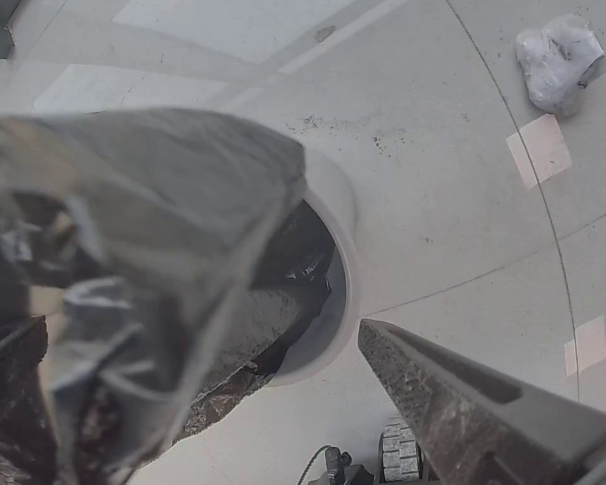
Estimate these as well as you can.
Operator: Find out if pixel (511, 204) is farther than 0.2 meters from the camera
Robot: yes
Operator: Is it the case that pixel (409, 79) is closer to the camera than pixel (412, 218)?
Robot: yes
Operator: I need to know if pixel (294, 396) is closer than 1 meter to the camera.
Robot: yes
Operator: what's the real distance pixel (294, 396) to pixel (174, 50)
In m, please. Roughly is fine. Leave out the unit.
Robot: 0.65
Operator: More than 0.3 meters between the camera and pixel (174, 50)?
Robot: yes
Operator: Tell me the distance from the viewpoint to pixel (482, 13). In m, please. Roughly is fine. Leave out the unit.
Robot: 0.35
